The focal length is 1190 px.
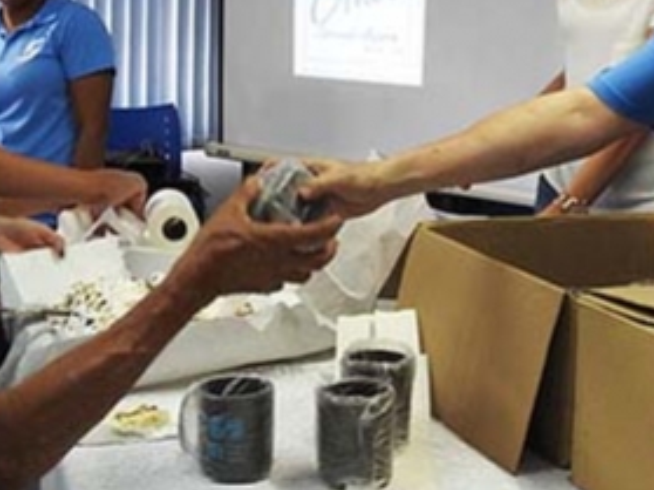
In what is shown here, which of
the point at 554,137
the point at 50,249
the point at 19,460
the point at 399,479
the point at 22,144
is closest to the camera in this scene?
the point at 19,460

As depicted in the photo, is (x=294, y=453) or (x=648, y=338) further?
(x=294, y=453)

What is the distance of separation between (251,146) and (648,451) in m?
3.76

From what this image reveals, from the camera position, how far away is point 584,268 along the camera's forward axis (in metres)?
1.60

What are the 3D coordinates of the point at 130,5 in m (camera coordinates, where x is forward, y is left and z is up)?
(4.87, 0.81, 0.98)

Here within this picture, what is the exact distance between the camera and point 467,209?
4.17 m

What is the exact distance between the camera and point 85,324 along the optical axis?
1.61 meters

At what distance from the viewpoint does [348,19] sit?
14.6ft

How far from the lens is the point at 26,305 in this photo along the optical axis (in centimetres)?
175

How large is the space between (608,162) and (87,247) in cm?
95

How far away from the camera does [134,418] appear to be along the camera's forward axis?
146 centimetres

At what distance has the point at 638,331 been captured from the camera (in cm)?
111

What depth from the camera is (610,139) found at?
1.66 m

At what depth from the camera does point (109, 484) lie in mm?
1309

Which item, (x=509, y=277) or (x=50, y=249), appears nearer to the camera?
(x=509, y=277)

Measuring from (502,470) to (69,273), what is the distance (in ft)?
2.70

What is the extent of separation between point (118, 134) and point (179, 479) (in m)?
3.48

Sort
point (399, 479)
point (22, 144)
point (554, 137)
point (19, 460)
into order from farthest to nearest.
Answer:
point (22, 144) → point (554, 137) → point (399, 479) → point (19, 460)

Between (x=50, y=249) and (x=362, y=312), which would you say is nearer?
(x=362, y=312)

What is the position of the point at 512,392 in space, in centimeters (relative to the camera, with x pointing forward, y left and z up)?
(130, -20, -16)

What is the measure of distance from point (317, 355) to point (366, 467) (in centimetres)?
43

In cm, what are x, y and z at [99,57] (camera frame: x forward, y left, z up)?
(355, 68, 56)

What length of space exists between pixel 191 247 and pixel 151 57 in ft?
12.7
